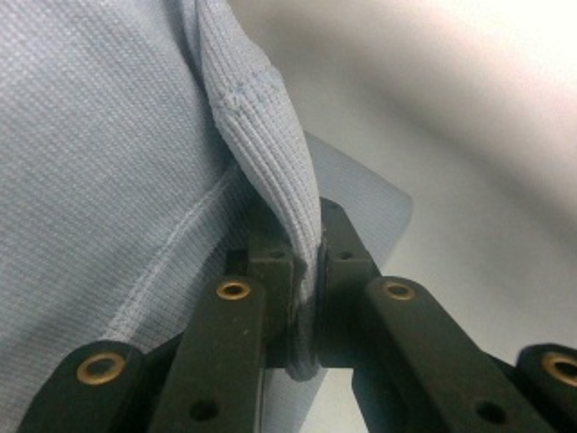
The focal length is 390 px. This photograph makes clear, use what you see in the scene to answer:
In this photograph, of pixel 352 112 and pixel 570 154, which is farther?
pixel 570 154

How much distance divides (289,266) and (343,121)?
0.324ft

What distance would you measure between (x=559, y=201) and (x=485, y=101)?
0.056 meters

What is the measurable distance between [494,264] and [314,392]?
0.090 metres

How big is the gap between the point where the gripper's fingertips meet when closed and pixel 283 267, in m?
0.032

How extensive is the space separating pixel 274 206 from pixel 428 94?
4.95 inches

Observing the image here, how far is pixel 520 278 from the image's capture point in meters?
0.160

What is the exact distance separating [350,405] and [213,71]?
105mm

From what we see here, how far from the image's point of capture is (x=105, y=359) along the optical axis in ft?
0.194

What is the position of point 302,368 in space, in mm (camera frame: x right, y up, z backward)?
(3, -35, -90)

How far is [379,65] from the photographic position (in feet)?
0.602

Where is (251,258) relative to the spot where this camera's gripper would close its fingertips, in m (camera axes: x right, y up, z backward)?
(-0.008, -0.001, 0.031)

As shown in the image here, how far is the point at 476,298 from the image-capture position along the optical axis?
0.151 m

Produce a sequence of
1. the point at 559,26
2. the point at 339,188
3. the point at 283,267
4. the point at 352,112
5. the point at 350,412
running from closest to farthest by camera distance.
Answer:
the point at 283,267 < the point at 350,412 < the point at 339,188 < the point at 352,112 < the point at 559,26

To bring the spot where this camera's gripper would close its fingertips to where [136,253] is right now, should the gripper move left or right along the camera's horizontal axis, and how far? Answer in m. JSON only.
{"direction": "left", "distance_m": 0.036}

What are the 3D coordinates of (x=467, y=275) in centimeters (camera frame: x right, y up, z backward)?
(6.8, -2.2, -15.4)

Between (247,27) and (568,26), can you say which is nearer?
(247,27)

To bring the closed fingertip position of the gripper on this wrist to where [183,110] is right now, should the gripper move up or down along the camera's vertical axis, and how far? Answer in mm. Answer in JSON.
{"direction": "up", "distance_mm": 33}

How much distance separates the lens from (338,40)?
182 millimetres

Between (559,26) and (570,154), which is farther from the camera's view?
(559,26)

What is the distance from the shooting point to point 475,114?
189 mm

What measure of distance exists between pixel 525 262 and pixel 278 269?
127 mm

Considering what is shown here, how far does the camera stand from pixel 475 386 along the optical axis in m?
0.053

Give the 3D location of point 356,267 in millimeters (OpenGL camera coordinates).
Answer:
(14, -11, -83)

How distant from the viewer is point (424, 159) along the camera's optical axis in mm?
170

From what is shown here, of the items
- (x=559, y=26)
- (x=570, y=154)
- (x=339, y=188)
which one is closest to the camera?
(x=339, y=188)

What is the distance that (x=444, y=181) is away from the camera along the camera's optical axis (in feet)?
0.552
